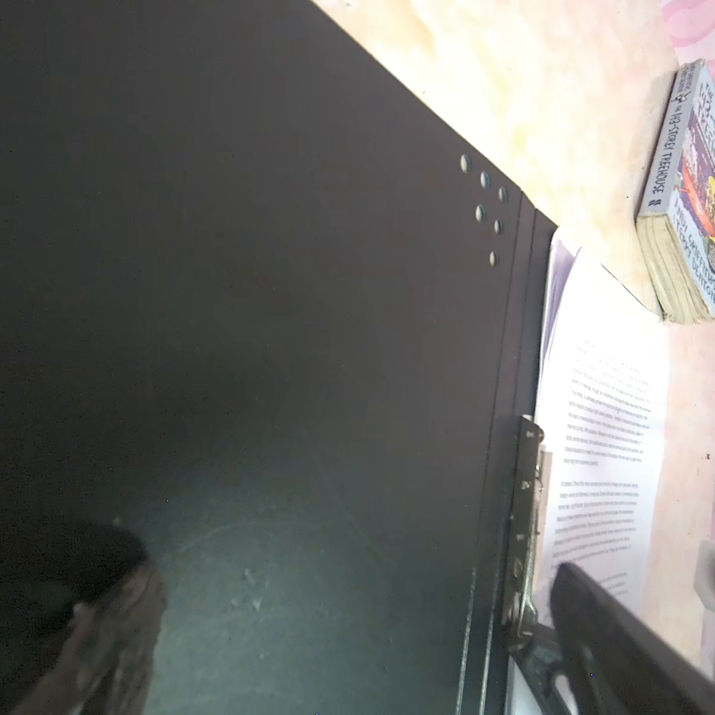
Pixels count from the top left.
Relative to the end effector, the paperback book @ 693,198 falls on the right.
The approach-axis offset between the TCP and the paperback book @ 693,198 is 30 centimeters.
